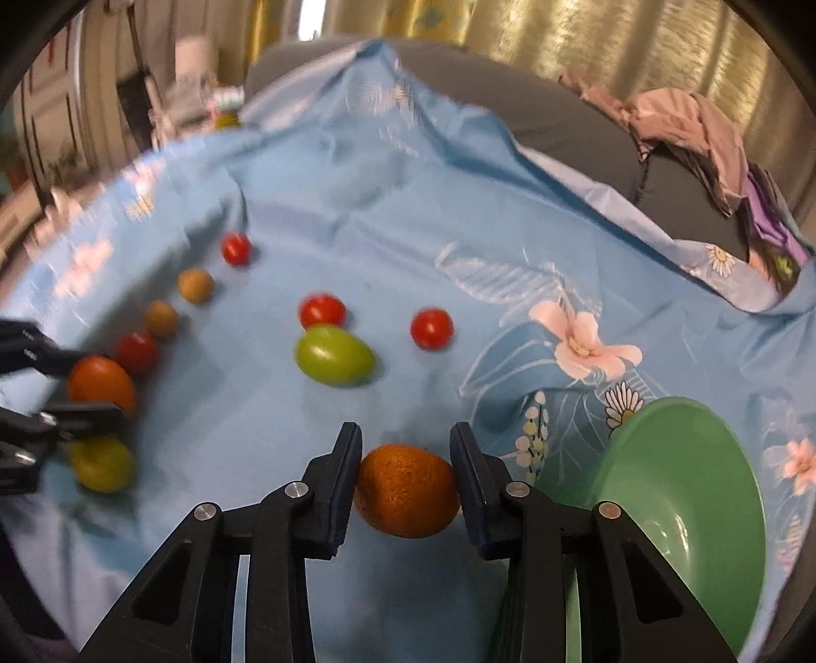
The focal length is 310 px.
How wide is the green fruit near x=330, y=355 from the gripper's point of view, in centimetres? My estimate is 4.3 cm.
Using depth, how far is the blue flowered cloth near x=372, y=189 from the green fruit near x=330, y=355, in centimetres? About 20.1 cm apart.
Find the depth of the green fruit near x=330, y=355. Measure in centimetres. Its depth is about 16.4 cm.
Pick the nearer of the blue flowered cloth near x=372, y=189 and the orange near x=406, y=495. The orange sits closer.
